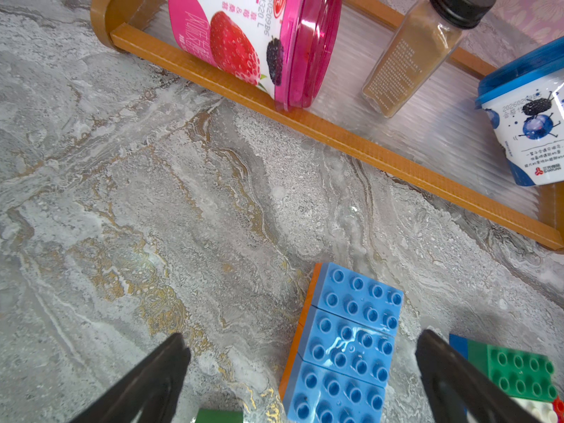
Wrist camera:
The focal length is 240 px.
Does reaching the blue block at <351, 295> mean moving the hand left or right?
Options: right | left
Answer: right
The blue slab at <342, 345>, left or right of the fingertips, and how much?
Options: 2.7cm right | 2.7cm left
Answer: 2.7cm right
How far is the green brick at <520, 371> from the end effector fingertips?
Options: 13.6cm | 21.2cm
Answer: 21.2cm
teleop check: sideways distance from claw to the spice bottle at <431, 31>?
Options: 9.0cm left | 9.0cm right
Answer: 9.0cm right
